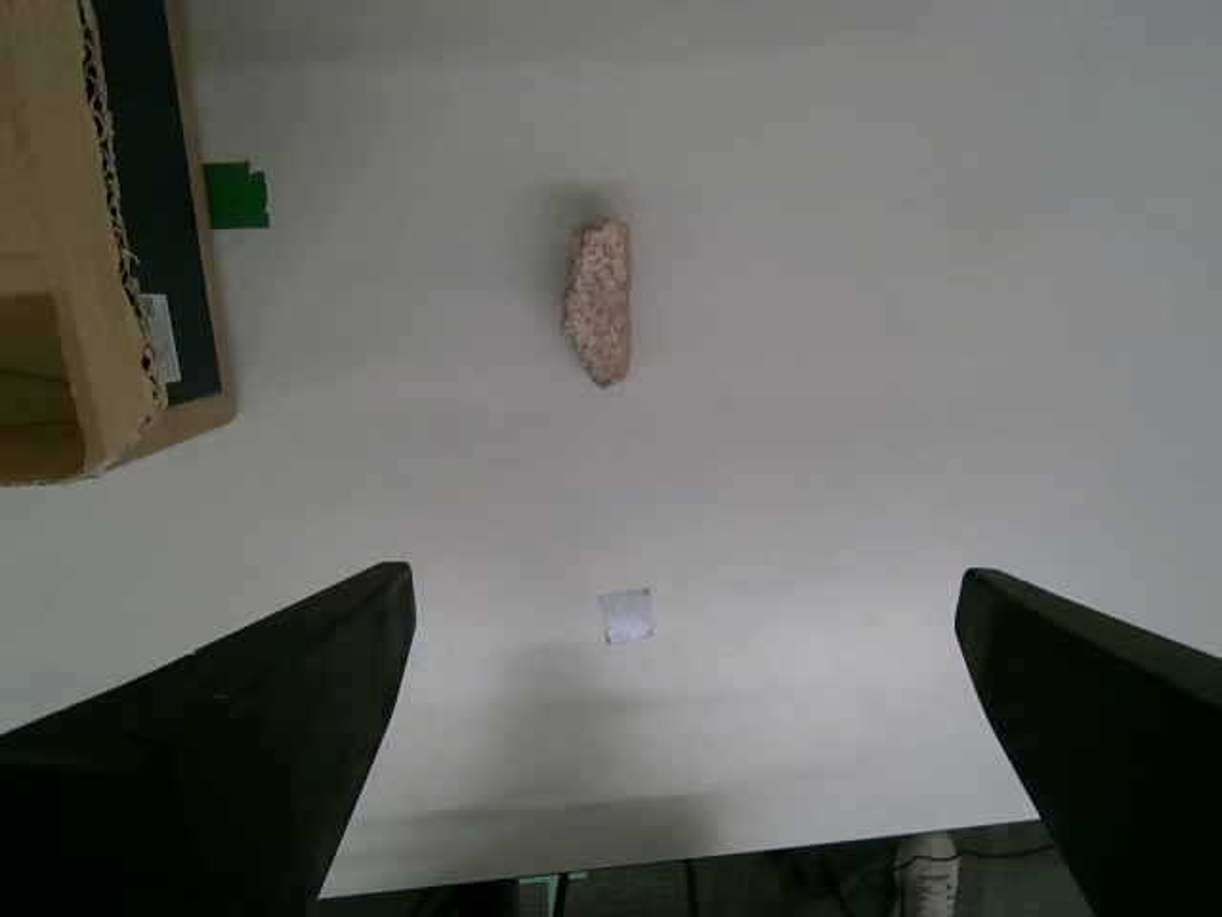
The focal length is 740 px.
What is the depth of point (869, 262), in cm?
33.7
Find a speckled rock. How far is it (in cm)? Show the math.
Pixel: (600, 258)
Edges: (595, 224), (598, 385)
Apparent size = √((598 - 595)² + (385 - 224)²) = 161 px
Actual size ≈ 6.5 cm
Depth = focal length · actual size / apparent size = 740 · 6.5 / 161 = 29.9 cm
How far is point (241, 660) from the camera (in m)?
0.07
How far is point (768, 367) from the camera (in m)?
0.34
